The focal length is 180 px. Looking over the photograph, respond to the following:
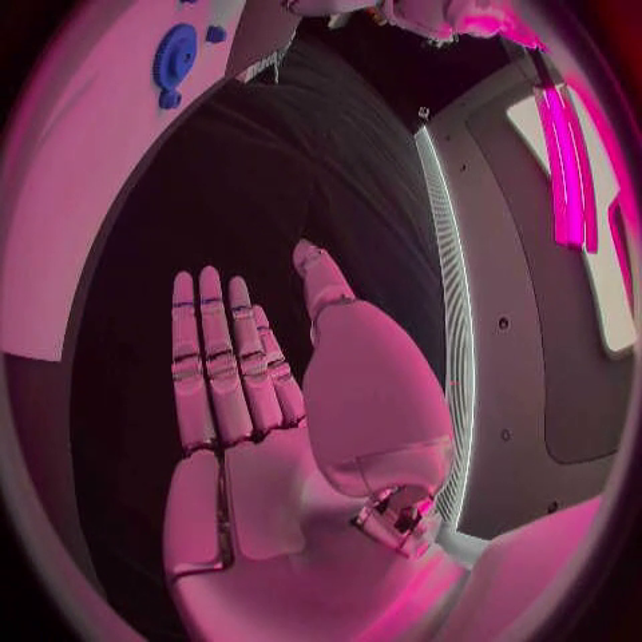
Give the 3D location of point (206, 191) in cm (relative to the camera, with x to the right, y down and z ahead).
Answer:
(-33.6, -31.3, 43.4)

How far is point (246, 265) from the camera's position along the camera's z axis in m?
0.480

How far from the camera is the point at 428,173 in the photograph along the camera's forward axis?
5.121 ft

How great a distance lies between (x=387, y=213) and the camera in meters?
0.945

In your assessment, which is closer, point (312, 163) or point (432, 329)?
point (312, 163)

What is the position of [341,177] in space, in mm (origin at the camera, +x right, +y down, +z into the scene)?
(122, -567, 780)

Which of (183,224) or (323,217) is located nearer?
(183,224)

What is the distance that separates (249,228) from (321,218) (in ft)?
0.966

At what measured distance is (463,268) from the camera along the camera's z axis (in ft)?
3.737

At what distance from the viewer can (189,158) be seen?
1.334 ft

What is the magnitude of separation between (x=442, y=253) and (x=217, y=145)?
162.4cm

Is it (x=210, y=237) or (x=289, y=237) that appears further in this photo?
(x=289, y=237)

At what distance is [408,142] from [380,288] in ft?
6.549

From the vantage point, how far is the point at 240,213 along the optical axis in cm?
48.6

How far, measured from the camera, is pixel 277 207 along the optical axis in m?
0.558

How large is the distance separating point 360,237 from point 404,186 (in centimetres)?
85.4

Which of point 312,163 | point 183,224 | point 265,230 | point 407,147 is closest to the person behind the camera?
point 183,224

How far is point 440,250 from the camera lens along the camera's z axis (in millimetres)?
1282

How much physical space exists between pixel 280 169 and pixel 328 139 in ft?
1.415

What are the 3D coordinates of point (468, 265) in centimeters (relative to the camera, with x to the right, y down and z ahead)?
(122.9, -35.5, 112.3)

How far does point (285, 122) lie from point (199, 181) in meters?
0.502

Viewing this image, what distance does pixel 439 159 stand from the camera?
1.550m

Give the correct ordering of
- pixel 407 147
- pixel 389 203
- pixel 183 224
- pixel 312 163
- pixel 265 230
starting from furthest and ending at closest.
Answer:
pixel 407 147 → pixel 389 203 → pixel 312 163 → pixel 265 230 → pixel 183 224
